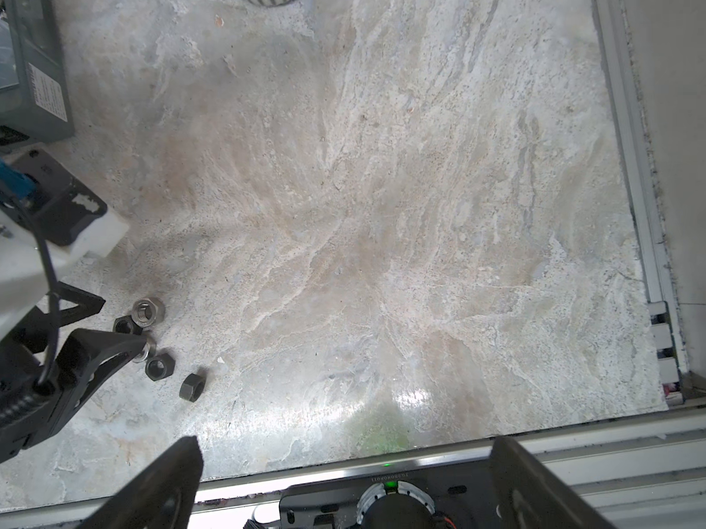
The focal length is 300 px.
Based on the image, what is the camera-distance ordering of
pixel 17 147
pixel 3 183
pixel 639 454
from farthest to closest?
pixel 17 147 → pixel 639 454 → pixel 3 183

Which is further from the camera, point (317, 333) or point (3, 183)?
point (317, 333)

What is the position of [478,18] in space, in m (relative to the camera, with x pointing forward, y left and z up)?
(0.291, -0.114, 0.209)

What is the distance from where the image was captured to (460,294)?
27.0cm

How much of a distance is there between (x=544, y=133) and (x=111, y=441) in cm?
48.2

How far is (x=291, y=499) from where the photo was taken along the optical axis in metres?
0.249

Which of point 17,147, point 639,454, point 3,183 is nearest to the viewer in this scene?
point 3,183

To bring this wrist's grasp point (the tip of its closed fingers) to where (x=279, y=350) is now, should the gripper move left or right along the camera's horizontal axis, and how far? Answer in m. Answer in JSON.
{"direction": "left", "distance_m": 0.065}

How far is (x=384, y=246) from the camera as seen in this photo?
0.903ft

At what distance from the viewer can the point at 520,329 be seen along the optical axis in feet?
0.873

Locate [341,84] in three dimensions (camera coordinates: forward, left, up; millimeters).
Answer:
(289, 12, 156)

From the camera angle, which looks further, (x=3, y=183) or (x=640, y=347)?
(x=640, y=347)

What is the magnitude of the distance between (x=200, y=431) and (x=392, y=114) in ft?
1.076

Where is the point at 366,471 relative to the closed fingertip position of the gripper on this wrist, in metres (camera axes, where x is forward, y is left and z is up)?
(0.162, -0.015, -0.115)

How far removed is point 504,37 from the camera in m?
0.289

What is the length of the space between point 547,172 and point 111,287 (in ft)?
1.369

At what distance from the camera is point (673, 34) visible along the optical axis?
0.294m

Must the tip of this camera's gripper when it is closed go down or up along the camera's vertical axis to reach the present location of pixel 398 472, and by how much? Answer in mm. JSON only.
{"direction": "down", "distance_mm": 113}

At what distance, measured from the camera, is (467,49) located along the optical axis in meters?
0.289

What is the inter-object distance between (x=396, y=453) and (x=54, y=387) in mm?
248

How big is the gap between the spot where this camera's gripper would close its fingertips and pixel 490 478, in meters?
0.047

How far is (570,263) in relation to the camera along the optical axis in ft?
0.885

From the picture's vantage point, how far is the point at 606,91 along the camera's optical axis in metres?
0.282

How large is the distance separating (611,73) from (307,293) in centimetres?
32.7

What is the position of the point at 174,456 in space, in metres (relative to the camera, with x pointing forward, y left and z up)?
(0.076, 0.048, -0.049)

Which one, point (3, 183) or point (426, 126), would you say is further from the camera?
point (426, 126)

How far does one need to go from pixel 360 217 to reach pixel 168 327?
205mm
